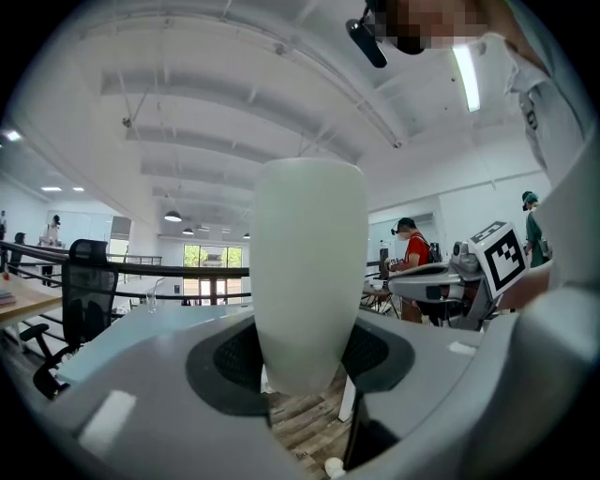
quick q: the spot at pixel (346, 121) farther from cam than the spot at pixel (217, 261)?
no
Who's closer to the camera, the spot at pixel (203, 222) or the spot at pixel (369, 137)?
the spot at pixel (369, 137)
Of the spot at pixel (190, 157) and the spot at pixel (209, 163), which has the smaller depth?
the spot at pixel (190, 157)
